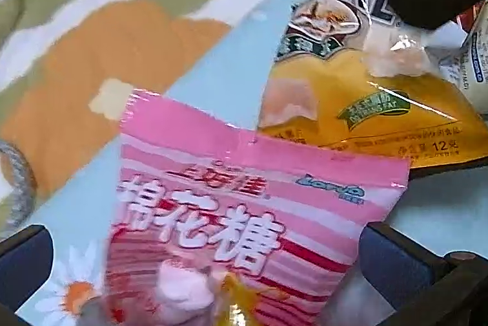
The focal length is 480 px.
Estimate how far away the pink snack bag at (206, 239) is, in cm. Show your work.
True size: about 8.0 cm
Edge pixels: (115, 216), (343, 275)
Apparent size = sqrt((343 - 115)^2 + (275 - 216)^2) = 236 px
Distance = focal length * true size / apparent size = 480 * 8.0 / 236 = 16.3 cm
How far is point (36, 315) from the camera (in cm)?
21.1
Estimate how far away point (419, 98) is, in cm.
15.9
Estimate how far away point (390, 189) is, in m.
0.153
